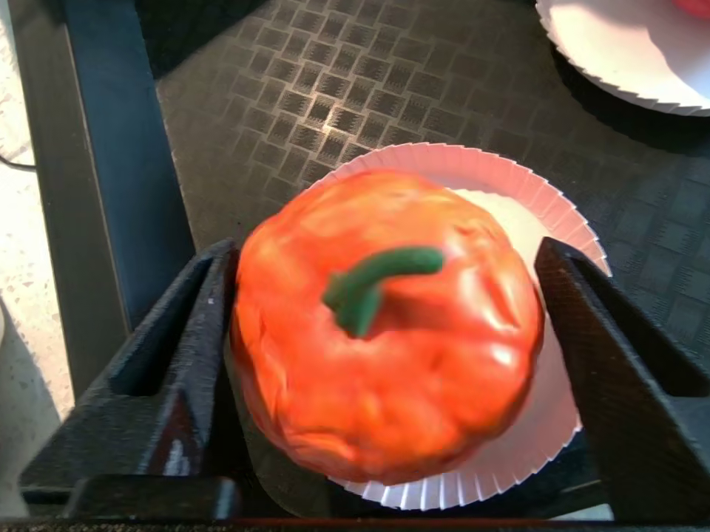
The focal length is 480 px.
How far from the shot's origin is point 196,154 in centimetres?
17.7

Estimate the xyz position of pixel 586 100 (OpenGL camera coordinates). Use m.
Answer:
(0.072, 0.051, -0.147)

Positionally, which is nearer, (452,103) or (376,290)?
(376,290)

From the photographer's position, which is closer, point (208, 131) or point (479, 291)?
point (479, 291)

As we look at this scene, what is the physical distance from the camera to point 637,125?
0.143 m

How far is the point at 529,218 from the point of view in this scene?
0.138 meters

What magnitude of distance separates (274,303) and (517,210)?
0.256 feet

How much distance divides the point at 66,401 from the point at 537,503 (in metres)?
0.184

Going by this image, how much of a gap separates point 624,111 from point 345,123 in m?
0.088

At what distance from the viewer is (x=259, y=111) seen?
0.173 metres

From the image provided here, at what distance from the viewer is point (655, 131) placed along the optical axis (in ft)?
0.464

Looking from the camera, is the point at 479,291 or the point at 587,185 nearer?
the point at 479,291

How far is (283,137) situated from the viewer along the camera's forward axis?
0.169 meters

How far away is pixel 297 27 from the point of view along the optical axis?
0.573ft

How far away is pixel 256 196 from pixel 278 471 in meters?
0.096

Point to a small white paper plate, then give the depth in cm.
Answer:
(541, 199), 13.4 cm

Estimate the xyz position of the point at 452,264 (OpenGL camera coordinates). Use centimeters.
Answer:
(1.9, 0.0, -9.6)

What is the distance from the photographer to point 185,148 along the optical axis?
0.587ft

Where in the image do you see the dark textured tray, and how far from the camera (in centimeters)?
(317, 88), 16.9 centimeters
